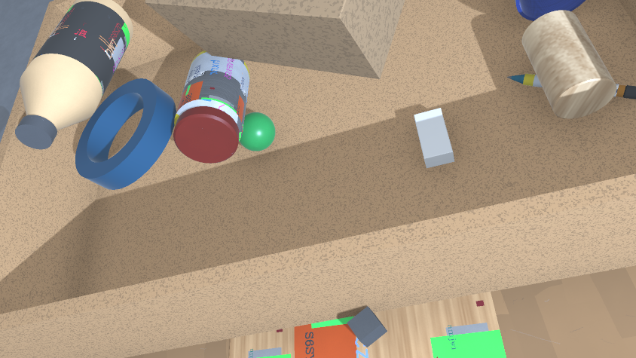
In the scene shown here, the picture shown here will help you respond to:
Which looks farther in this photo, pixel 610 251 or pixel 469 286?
pixel 469 286

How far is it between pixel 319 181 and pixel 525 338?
0.218 metres

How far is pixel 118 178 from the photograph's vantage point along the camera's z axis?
41.8 centimetres

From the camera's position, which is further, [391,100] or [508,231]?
[391,100]

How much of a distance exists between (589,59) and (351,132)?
0.210 metres

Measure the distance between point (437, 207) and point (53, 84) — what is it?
14.22 inches

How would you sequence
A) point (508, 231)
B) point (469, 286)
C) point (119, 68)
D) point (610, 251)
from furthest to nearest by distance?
point (119, 68) → point (469, 286) → point (610, 251) → point (508, 231)

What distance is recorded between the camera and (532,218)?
0.255 meters

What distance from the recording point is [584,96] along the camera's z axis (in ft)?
1.231

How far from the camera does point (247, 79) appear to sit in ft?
1.590

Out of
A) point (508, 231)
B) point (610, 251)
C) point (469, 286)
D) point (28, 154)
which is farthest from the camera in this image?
point (28, 154)

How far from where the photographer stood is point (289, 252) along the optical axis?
0.953 ft

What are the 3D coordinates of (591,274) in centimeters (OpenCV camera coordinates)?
(19.7, 6.9, 34.0)

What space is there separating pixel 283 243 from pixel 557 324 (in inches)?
8.93

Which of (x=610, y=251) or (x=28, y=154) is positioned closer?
(x=610, y=251)

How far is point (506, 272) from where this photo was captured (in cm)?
32.3

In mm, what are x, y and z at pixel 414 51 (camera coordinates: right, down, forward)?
(101, -134, 495)

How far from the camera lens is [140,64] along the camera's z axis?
25.34 inches

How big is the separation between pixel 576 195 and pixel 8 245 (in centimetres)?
45.0

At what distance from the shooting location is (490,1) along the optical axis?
49.5 cm

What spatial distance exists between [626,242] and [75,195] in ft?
1.661

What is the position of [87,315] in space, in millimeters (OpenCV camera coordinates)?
(-159, 94, 325)

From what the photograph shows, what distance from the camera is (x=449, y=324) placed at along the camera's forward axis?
0.354 meters
